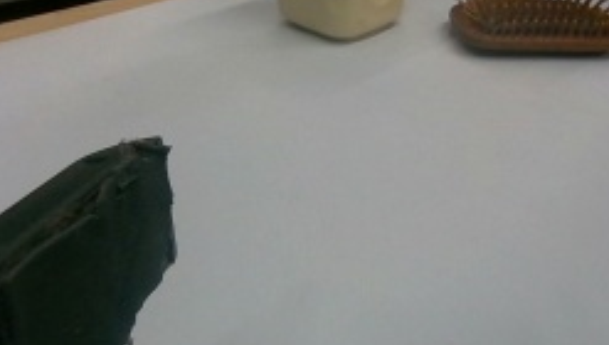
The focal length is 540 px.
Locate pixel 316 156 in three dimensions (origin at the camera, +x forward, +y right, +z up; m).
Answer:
(0.282, 0.007, 0.009)

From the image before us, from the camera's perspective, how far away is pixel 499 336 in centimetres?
18.7

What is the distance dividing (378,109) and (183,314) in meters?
0.17

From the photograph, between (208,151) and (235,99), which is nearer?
(208,151)

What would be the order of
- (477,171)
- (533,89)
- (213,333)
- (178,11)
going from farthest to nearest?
(178,11), (533,89), (477,171), (213,333)

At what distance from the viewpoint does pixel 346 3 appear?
0.38 m

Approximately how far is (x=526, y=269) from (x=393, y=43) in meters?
0.23

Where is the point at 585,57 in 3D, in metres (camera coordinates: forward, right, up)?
(0.369, 0.209, 0.085)

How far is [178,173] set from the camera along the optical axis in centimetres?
27.6

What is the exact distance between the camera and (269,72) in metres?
0.36

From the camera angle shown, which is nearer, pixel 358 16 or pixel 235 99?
pixel 235 99

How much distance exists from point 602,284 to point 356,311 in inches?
3.92

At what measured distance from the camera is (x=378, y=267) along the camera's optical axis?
0.22m

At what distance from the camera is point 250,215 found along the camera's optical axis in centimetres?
24.8

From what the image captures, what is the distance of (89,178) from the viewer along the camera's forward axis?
0.269ft

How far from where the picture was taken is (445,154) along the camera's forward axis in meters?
0.28

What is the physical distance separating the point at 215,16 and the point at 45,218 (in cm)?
40.4

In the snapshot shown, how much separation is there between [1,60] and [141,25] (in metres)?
0.10

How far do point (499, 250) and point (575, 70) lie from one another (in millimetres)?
201

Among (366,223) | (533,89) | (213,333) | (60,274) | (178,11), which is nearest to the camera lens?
(60,274)

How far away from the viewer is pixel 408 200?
25.0cm

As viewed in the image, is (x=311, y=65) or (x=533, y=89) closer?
(x=533, y=89)

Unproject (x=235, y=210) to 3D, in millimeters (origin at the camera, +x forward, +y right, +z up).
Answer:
(251, -30, -17)
